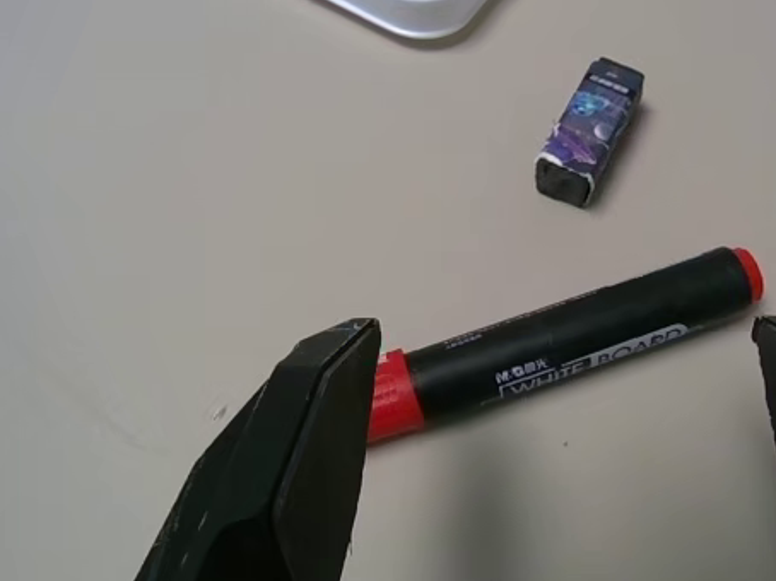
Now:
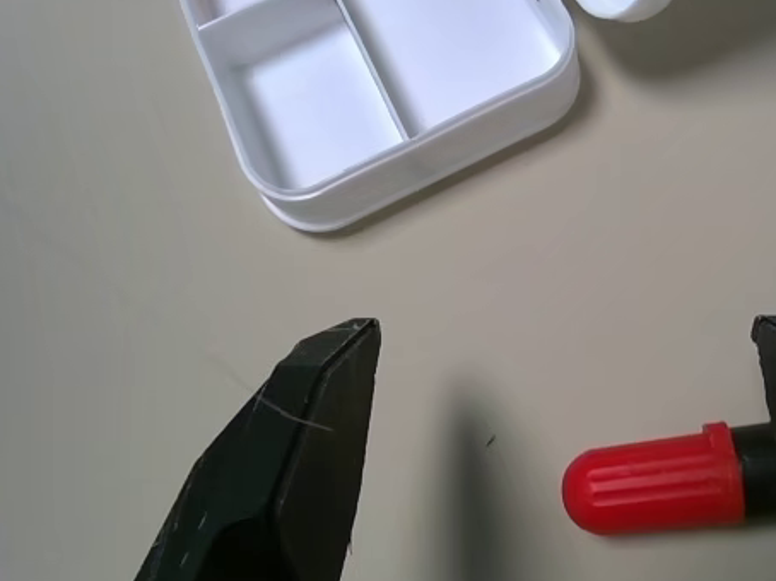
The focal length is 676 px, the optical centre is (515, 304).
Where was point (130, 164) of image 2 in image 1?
out of view
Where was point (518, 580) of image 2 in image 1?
hidden
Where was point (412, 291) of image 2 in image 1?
[134, 296]
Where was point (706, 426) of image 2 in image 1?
[389, 354]
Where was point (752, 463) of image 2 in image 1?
[422, 372]
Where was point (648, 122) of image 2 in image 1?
[326, 127]
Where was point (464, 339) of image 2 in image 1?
[186, 327]
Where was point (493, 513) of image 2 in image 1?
hidden
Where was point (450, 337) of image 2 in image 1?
[173, 328]
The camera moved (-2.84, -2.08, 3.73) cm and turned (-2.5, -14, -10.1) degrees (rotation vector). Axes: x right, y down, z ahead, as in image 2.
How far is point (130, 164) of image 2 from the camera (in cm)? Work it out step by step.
Same point in image 1: out of view, so can't triangulate
Estimated depth ≈ 18.2 cm
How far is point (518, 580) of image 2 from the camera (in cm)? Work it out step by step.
Same point in image 1: hidden, so can't triangulate
Estimated depth ≈ 13.4 cm
